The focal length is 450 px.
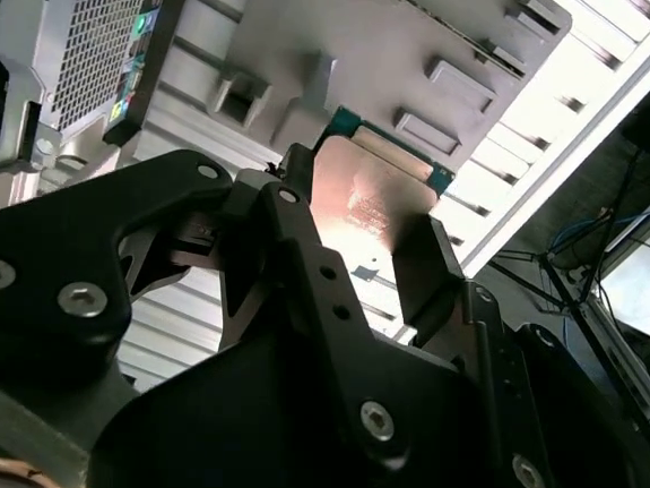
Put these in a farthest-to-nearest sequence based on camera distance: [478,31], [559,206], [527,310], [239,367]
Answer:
[527,310]
[559,206]
[478,31]
[239,367]

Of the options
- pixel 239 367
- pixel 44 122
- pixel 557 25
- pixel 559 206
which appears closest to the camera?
pixel 239 367

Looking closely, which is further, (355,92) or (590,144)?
(590,144)

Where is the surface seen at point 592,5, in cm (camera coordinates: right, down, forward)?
(19.9, -17.7, 32.2)

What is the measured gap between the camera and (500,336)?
99 mm

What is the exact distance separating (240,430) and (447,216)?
15.57 inches

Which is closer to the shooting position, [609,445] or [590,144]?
[609,445]

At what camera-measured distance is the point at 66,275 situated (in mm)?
66

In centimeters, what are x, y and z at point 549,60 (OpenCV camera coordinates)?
(17.7, -14.5, 34.5)

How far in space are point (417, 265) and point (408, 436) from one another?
8.4 cm

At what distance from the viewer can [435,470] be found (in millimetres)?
66

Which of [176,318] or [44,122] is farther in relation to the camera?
[176,318]

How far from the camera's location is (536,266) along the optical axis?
138.4 centimetres

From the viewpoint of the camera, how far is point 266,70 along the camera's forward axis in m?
0.353

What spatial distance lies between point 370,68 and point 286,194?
27.3 cm

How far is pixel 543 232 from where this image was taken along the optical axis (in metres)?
1.415

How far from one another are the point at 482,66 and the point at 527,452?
334mm

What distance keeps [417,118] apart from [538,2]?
0.372 ft

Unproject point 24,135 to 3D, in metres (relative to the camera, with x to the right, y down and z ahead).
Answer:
(-0.158, -0.057, 0.234)

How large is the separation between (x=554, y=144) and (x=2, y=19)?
39.0cm

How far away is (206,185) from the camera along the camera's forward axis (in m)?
0.101

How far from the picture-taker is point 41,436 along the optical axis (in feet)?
0.193

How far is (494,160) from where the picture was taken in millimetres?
396
